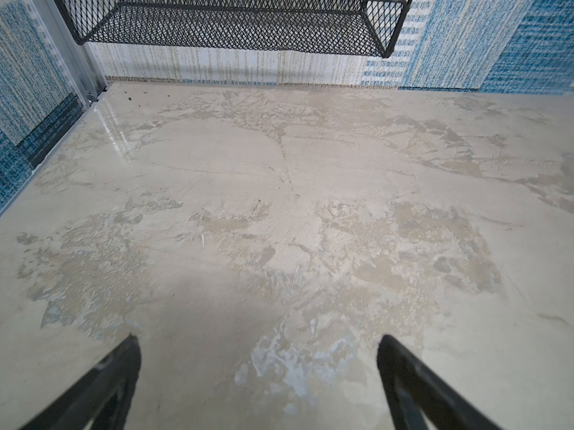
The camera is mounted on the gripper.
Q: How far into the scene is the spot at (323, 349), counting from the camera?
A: It's roughly 16 cm from the lens.
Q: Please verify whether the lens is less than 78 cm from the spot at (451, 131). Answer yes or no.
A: yes
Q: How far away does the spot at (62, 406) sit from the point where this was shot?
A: Looks like 6 cm.
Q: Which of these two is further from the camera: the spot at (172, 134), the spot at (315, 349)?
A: The spot at (172, 134) is the farther one.
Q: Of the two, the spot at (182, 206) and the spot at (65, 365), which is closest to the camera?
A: The closer one is the spot at (65, 365).
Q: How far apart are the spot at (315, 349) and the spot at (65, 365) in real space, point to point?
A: Somewhere around 15 cm.
